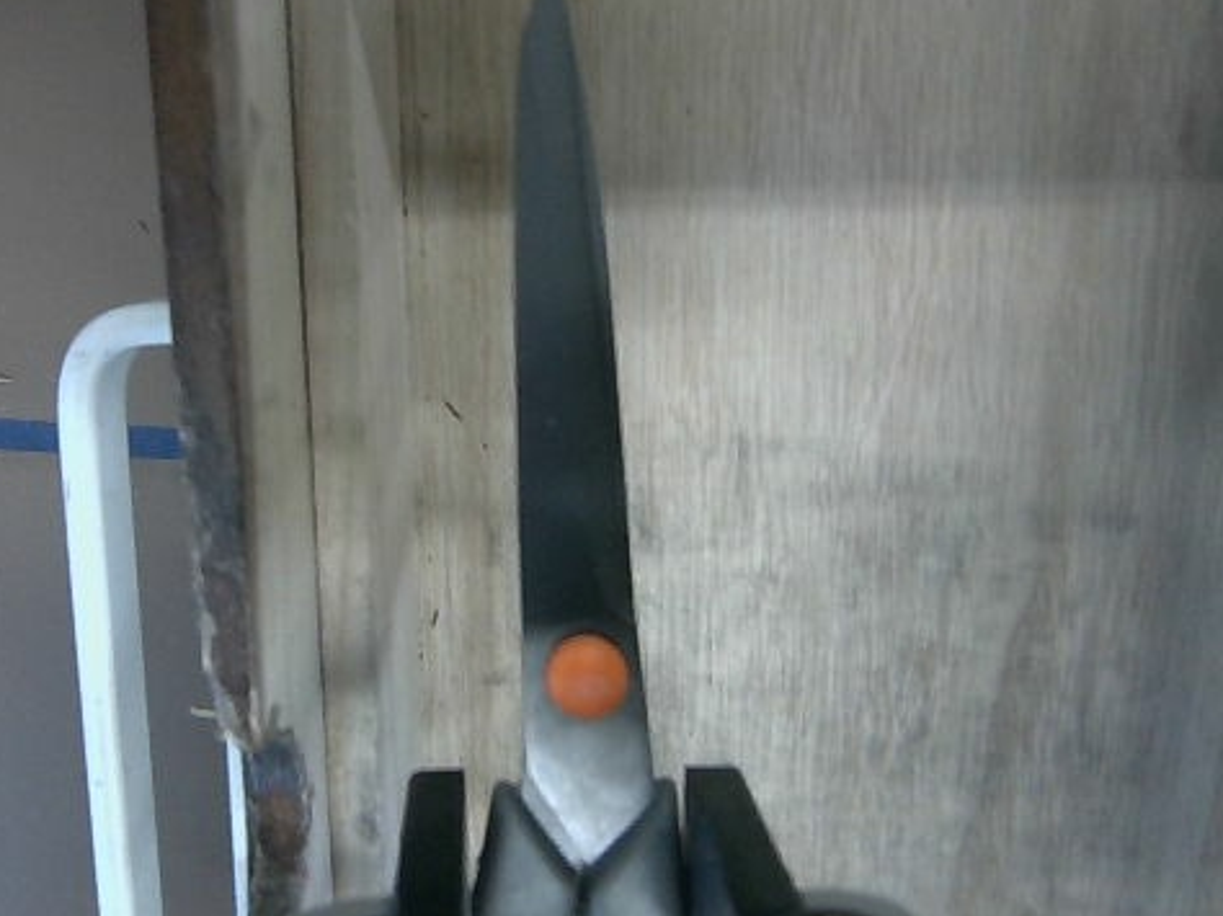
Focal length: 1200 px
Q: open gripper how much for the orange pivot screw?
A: roughly 1.0 centimetres
